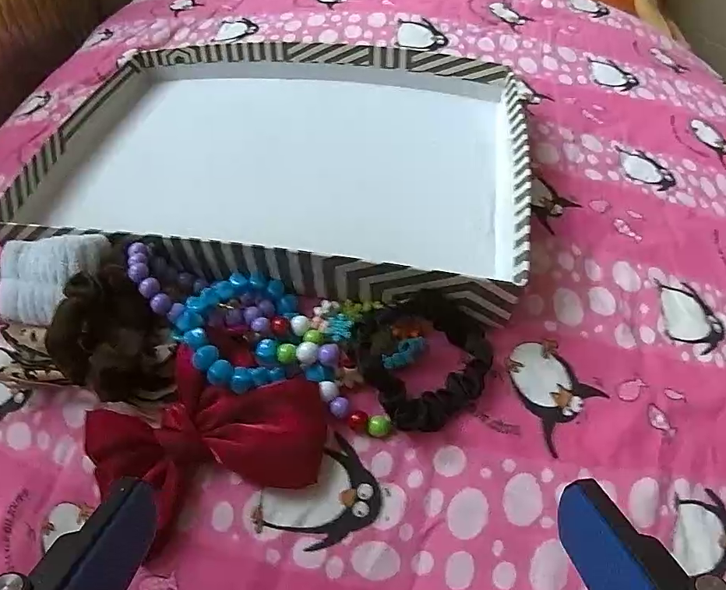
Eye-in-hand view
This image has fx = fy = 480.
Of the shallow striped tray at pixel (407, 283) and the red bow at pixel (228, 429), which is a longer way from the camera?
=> Probably the shallow striped tray.
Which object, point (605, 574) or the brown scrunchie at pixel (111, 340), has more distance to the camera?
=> The brown scrunchie at pixel (111, 340), by depth.
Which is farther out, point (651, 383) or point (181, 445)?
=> Point (651, 383) is the more distant one.
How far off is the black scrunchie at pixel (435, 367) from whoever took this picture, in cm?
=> 22.2 cm or so.
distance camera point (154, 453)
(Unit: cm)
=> I'd say 17.9 cm.
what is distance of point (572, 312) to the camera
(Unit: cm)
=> I'd say 24.4 cm.
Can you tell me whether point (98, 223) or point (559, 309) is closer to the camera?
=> Pretty sure it's point (559, 309).
